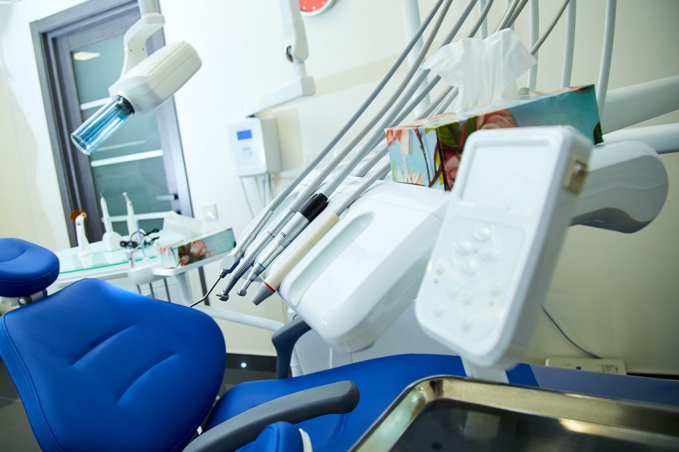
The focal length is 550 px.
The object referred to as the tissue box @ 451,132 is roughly 229 mm long.
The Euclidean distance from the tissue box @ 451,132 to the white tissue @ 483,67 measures 135 mm.
